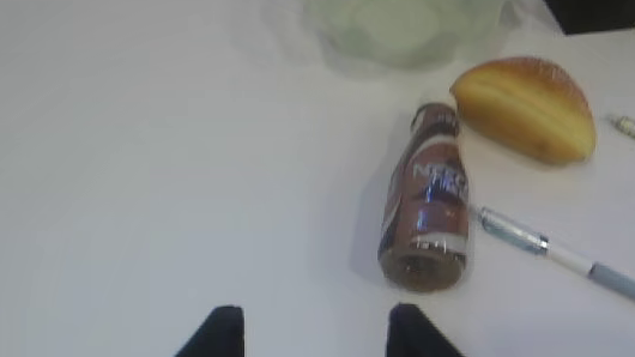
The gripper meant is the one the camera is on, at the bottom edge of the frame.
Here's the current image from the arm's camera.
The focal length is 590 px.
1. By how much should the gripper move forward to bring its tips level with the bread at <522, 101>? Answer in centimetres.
34.5
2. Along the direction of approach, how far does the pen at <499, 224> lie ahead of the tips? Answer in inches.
11.8
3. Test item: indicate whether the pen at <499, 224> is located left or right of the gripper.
right
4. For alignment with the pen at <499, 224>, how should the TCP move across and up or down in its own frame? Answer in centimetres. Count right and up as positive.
(14.0, -10.7)
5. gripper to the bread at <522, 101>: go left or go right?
right
